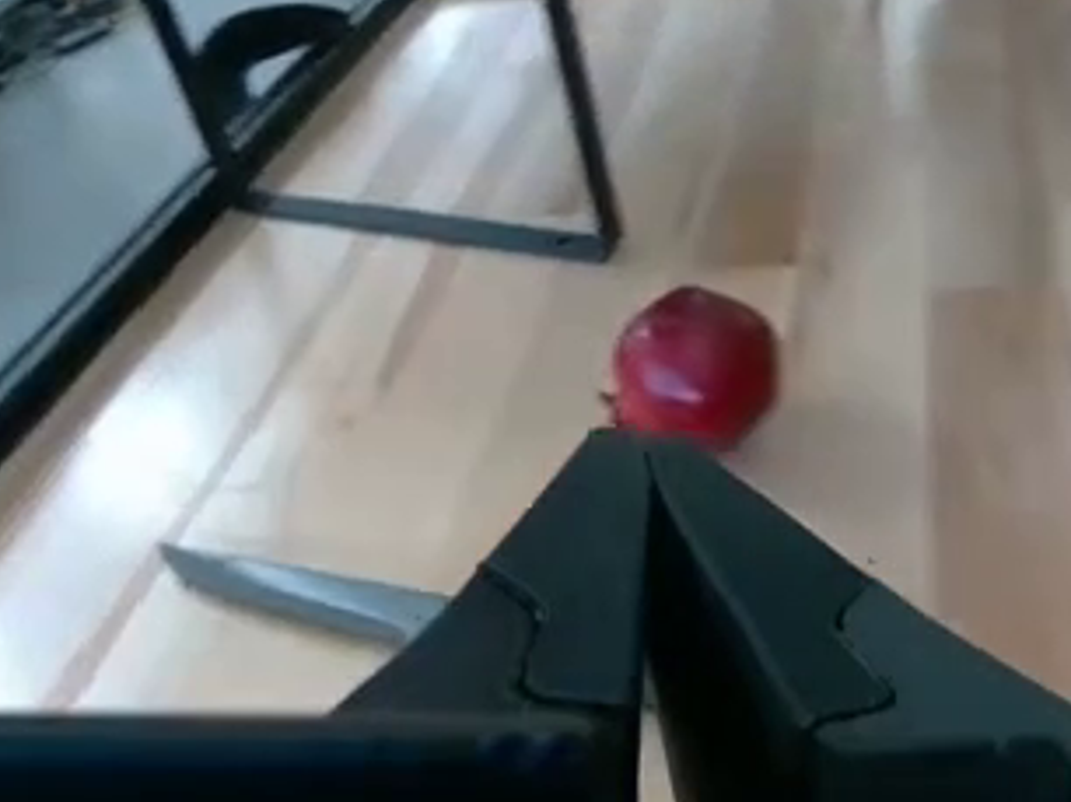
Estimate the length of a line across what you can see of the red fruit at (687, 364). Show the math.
Physical size: about 4.6 cm
Endpoints: (618, 349), (779, 384)
Size in the image = sqrt((779 - 618)^2 + (384 - 349)^2) = 165 px
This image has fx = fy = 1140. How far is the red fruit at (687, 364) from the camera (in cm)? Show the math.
Depth = focal length * physical size / size in the image = 1140 * 4.6 / 165 = 31.8 cm
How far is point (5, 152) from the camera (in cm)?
323.1
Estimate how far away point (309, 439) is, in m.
0.39
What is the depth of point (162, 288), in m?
0.50
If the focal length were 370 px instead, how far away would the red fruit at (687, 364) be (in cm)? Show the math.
Depth = focal length * physical size / size in the image = 370 * 4.6 / 165 = 10.3 cm
